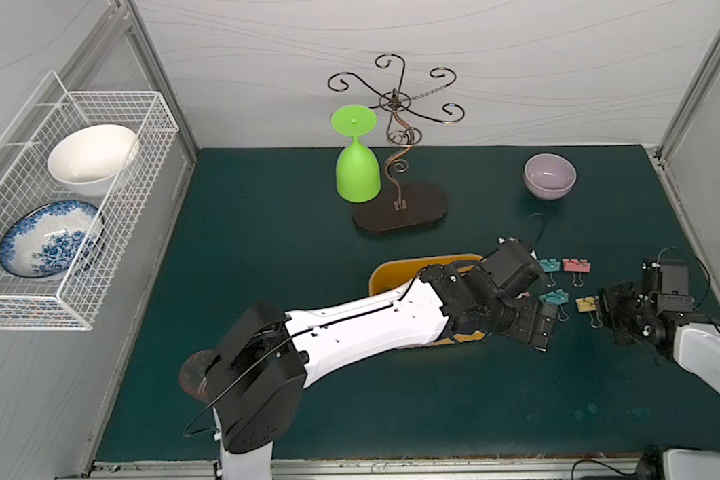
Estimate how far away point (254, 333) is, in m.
0.47
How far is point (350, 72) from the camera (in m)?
0.91
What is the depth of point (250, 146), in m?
1.21
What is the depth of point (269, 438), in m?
0.48
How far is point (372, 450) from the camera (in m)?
0.80
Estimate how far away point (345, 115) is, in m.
0.82
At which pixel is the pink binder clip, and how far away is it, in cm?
(577, 267), 100.7 cm
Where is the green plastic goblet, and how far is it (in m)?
(358, 176), 0.885 m
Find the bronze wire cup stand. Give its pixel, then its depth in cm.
(401, 205), 110.9 cm
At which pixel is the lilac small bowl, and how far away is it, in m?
(548, 176), 1.166 m
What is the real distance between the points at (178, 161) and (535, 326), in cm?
95.2
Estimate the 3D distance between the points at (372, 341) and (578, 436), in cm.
51.2
